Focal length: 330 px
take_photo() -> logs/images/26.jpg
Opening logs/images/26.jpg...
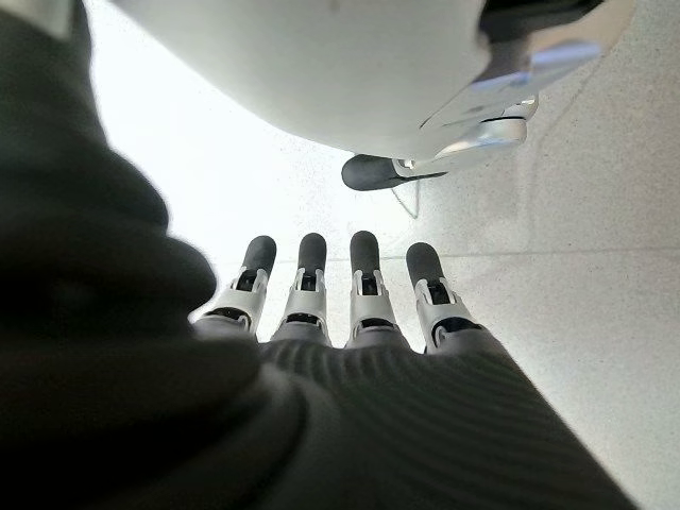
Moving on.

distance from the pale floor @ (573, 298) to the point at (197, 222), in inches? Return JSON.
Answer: {"result_in": 26.1}
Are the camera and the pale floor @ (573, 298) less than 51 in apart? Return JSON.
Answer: {"result": true}
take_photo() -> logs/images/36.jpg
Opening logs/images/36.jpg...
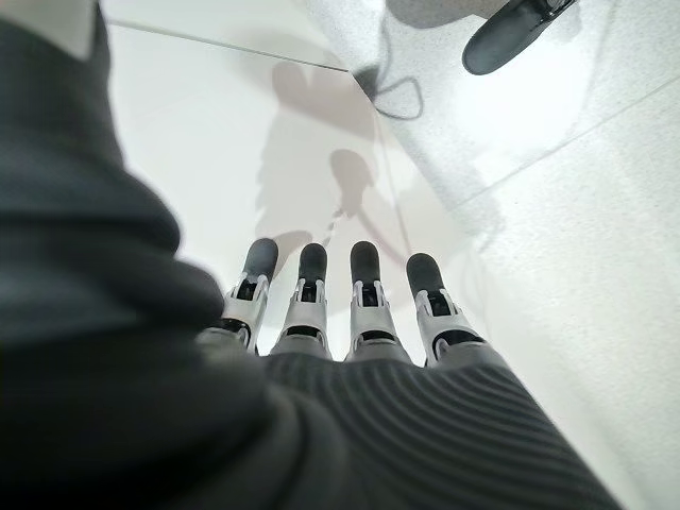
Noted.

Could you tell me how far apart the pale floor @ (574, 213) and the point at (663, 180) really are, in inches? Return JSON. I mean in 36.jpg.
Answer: {"result_in": 4.4}
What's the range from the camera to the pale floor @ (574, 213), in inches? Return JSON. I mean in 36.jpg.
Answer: {"result_in": 21.1}
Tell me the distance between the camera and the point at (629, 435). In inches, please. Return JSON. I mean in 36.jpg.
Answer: {"result_in": 24.4}
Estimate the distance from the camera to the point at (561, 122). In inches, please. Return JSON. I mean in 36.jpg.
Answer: {"result_in": 19.7}
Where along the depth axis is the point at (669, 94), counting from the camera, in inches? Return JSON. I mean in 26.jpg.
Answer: {"result_in": 19.3}
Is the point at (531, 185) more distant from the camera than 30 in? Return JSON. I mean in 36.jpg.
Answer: {"result": false}
